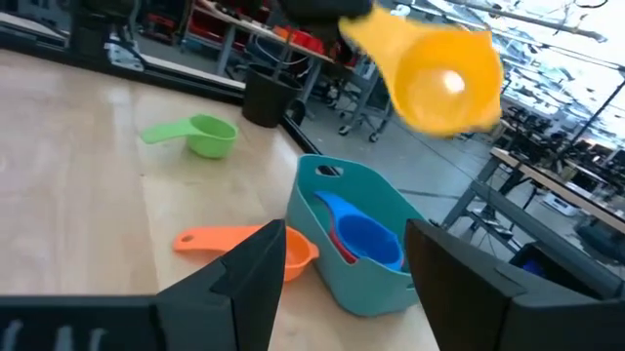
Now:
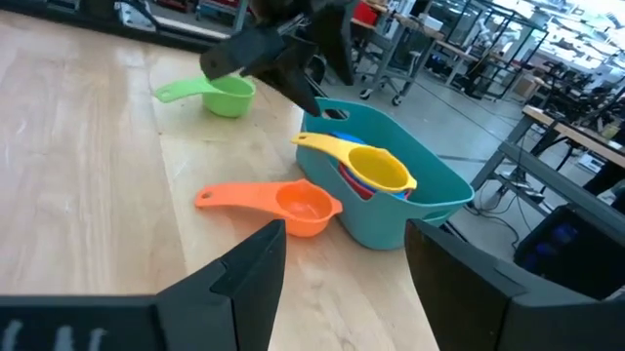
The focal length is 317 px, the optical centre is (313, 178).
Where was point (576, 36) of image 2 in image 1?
[535, 85]
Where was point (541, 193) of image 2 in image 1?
[510, 230]
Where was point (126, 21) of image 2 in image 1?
[114, 61]
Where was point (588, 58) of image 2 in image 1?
[546, 104]
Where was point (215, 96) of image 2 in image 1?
[198, 138]
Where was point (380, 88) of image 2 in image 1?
[358, 125]
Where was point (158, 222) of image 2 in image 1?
[137, 267]
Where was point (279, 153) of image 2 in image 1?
[260, 196]
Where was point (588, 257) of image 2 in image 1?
hidden
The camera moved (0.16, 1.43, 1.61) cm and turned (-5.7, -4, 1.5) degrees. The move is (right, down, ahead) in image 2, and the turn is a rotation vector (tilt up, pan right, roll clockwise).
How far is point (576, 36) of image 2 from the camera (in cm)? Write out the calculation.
Match in image 1: (535, 85)
Lens distortion: small
With the camera's turn undone = (535, 85) rotated by (5.7, 4, -1.5) degrees = (576, 37)
Shift in y = 37 − 36 = 1 px, too small to triangulate
Depth ≈ 405.0 cm
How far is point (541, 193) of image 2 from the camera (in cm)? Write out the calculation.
Match in image 1: (510, 230)
Lens distortion: small
With the camera's turn undone = (510, 230) rotated by (5.7, 4, -1.5) degrees = (541, 194)
Shift in y = 194 − 193 = 1 px, too small to triangulate
Depth ≈ 245.3 cm
